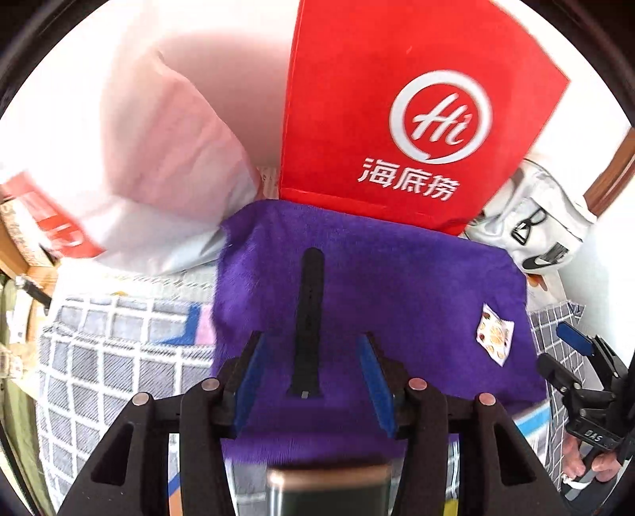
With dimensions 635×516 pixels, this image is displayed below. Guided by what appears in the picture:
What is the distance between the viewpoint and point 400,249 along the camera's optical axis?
0.245m

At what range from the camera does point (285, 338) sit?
0.609 ft

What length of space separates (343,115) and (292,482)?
0.234m

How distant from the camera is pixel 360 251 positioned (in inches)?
9.40

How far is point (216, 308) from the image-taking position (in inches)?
6.61

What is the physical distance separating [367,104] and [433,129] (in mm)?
55

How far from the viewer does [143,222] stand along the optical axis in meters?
0.118

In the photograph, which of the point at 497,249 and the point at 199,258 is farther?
the point at 497,249

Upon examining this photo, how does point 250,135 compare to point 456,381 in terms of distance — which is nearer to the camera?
point 456,381

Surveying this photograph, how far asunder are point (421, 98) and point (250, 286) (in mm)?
185

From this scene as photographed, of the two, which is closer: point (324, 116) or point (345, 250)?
point (324, 116)

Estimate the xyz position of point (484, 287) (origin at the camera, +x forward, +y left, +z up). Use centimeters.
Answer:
(26.1, -22.2, -1.5)

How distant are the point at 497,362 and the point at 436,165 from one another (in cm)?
23.2

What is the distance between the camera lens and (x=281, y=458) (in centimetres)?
11.4

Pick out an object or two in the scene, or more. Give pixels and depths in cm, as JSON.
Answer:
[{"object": "red paper bag", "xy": [397, 99], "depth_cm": 12.6}, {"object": "black strap", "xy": [309, 318], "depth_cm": 20.6}, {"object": "white pillow", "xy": [158, 159], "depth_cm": 9.9}, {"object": "fluffy purple towel", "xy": [377, 286], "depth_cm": 23.3}]

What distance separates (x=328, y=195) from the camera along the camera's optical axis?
0.217 meters

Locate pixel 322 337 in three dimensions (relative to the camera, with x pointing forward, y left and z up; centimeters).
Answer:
(20.1, -0.7, -5.2)

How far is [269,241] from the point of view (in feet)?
0.668
